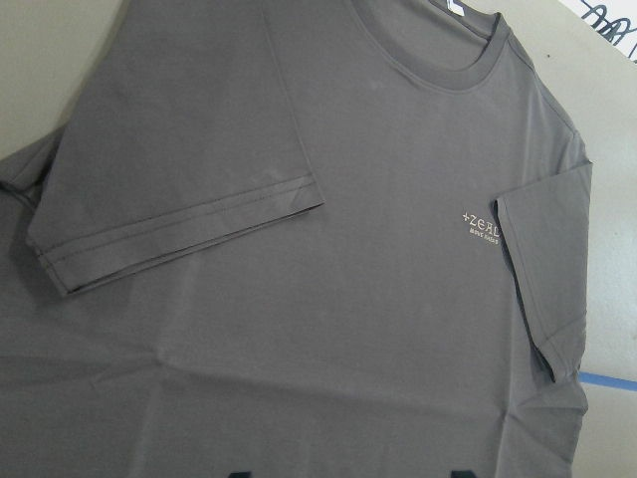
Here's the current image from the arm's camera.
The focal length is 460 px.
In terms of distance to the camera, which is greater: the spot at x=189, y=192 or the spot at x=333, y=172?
the spot at x=333, y=172
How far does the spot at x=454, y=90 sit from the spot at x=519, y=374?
25.4 cm
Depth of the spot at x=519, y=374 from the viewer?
40.2 cm
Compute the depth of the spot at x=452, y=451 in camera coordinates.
35.2 cm
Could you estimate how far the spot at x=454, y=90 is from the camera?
40.4 cm
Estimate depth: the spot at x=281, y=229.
30.0 cm
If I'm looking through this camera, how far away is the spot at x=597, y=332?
47.3 cm
